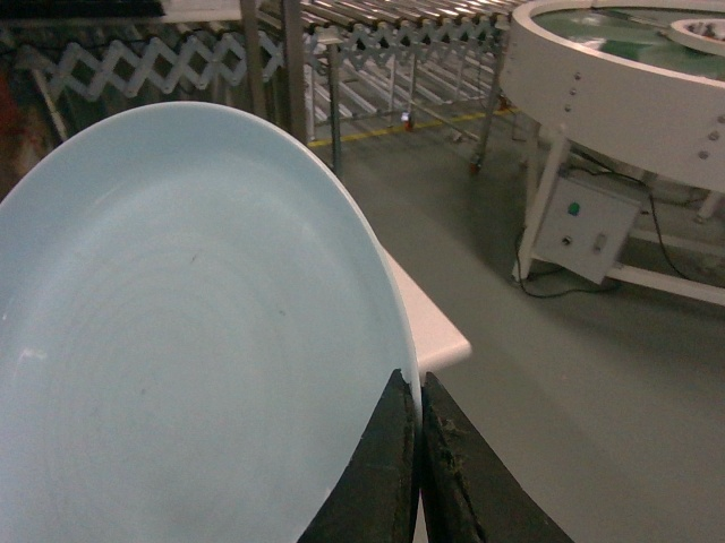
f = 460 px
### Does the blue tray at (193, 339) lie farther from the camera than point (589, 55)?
no

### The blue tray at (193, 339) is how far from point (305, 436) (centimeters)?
~5.2 centimeters

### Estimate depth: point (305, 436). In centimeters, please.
~11.0 centimeters

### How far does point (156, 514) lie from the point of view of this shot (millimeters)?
~130 millimeters

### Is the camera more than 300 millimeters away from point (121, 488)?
no

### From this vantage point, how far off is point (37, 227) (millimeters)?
~154 millimeters

